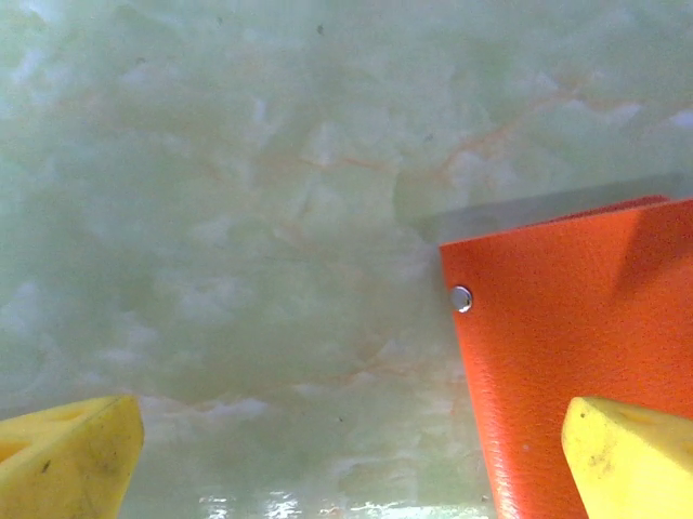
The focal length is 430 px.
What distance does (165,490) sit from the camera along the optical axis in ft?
0.369

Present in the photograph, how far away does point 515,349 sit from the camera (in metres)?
0.097

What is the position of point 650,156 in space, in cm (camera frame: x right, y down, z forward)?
(8.6, -2.9, 11.9)

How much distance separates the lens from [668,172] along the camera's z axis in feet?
0.391

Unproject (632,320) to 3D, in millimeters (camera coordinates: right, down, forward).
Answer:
(63, 14, 93)

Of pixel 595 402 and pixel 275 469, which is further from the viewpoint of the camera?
pixel 275 469

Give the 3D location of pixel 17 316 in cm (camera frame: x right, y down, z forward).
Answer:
(-8.9, 1.6, 11.4)

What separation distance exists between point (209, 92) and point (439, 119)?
2.56 inches

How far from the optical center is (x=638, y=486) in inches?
2.76

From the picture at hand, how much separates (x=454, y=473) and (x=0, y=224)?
0.141 metres

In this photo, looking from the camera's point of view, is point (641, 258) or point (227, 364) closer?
point (641, 258)

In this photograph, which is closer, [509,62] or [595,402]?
[595,402]

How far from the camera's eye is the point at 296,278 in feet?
0.381

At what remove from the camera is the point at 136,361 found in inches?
4.50

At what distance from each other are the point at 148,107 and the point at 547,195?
114mm

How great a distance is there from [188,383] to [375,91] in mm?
95

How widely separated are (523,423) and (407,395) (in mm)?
30

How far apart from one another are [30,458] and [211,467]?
0.056 meters

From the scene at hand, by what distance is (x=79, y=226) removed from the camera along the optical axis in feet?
0.381

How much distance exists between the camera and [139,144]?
0.386 ft

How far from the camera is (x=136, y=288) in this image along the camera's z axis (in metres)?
0.115
